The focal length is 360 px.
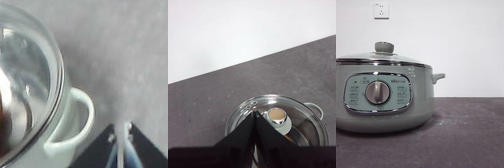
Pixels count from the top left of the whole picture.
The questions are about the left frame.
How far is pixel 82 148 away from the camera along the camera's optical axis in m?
0.492

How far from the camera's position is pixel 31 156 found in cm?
36.0

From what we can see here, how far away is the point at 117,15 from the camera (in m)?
0.633

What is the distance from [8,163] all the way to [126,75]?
10.33 inches

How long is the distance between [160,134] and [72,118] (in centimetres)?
15.1

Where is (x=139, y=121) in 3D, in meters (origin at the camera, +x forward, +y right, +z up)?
(0.507, 0.077, -0.052)

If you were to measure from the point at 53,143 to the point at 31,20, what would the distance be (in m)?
0.152

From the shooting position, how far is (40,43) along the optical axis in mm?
433

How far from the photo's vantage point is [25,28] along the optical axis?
447 millimetres

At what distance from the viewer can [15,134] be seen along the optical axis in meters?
0.479

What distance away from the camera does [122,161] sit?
120mm

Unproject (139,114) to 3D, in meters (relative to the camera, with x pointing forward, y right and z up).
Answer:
(0.514, 0.079, -0.043)

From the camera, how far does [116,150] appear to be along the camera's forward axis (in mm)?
118

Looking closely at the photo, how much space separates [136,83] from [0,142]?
208mm

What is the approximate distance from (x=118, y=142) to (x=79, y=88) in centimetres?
43.2

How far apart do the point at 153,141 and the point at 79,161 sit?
401 millimetres

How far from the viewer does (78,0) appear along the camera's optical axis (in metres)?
0.665

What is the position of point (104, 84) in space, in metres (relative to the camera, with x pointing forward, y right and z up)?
(0.550, 0.030, 0.000)
